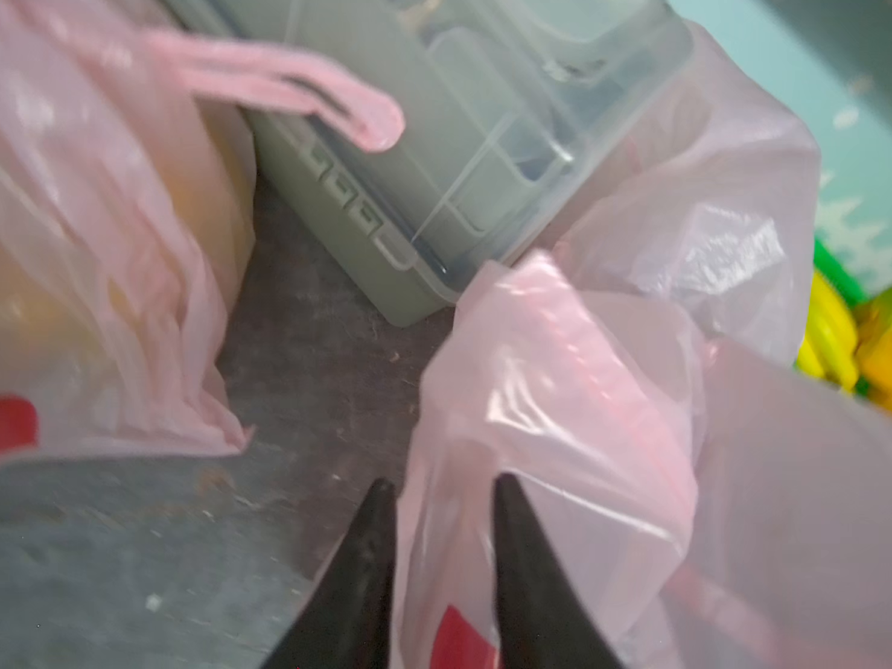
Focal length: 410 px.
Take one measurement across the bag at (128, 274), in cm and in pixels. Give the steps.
Actual size ≈ 16.4 cm
Edges: (128, 22), (128, 453)
Size in the image = 453 − 22 = 431 px
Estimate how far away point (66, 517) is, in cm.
21.3
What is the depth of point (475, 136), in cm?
17.3
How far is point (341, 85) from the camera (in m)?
0.178
